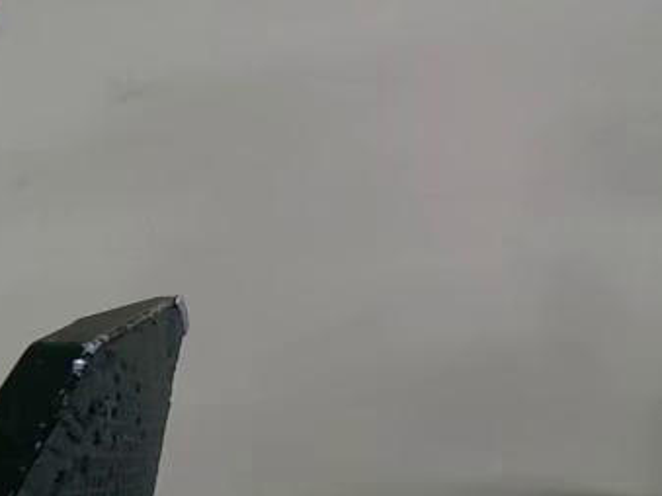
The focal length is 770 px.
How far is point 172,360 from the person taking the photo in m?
0.099

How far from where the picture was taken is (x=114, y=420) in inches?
3.04

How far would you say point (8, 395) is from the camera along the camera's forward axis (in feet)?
0.229

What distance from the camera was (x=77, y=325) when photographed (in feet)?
0.287

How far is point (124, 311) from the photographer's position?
96 millimetres

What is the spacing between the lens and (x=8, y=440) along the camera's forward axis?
65 mm

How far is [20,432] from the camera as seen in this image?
6.6 cm

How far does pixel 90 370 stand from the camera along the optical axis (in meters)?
0.073
